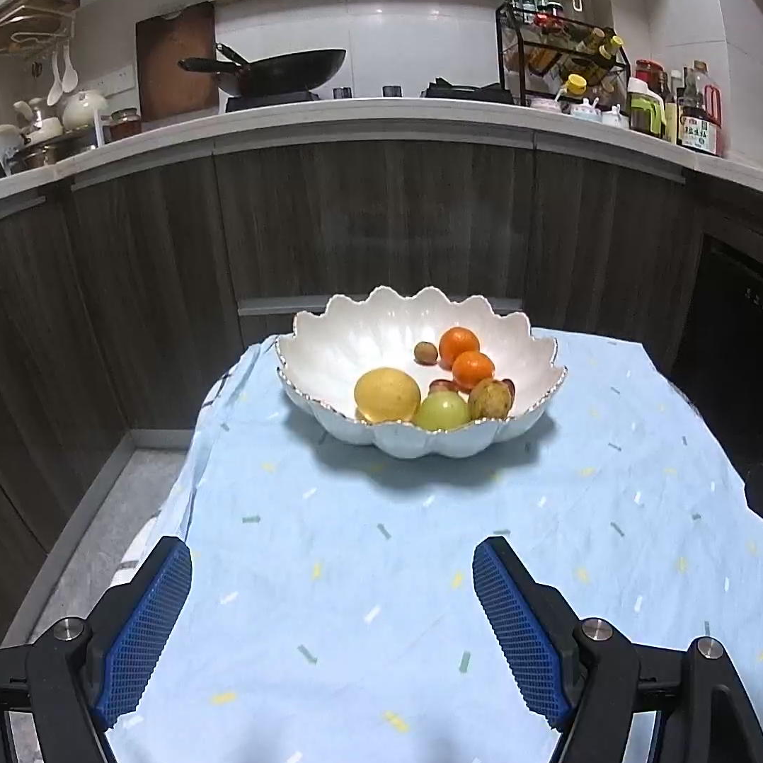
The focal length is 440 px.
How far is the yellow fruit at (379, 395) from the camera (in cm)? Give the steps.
Physical size ≈ 5.8 cm
Edges: (354, 397), (419, 392)
Apparent size = sqrt((419 - 354)^2 + (397 - 392)^2) = 65 px
Distance from the camera = focal length * physical size / apparent size = 440 * 5.8 / 65 = 39.3 cm
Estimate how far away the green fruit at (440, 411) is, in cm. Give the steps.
Physical size ≈ 4.4 cm
Edges: (416, 411), (468, 411)
Apparent size = 468 - 416 = 52 px
Distance from the camera = focal length * physical size / apparent size = 440 * 4.4 / 52 = 37.2 cm
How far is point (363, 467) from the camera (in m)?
0.37
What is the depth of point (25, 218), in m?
0.63
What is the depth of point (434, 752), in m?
0.18
